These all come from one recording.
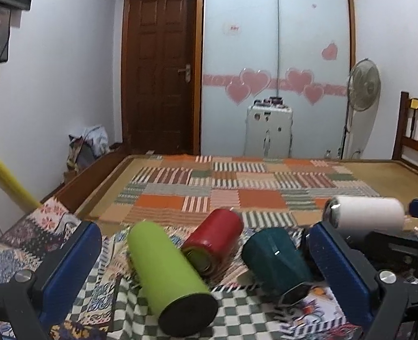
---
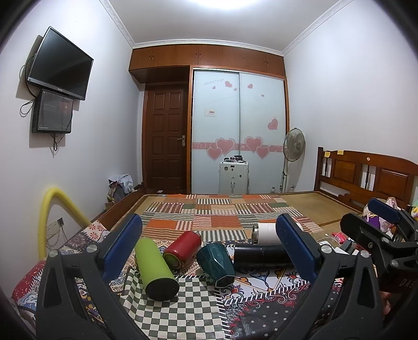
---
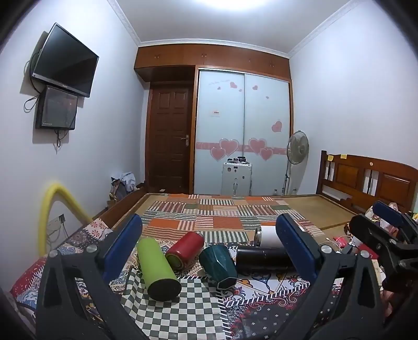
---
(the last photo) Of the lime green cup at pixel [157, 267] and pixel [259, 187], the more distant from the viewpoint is pixel [259, 187].
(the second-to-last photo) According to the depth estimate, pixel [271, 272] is 29.7 cm from the camera.
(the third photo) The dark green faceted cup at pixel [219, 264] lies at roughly 27.6 cm from the camera.
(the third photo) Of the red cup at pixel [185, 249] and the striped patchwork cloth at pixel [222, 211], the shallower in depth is the red cup.
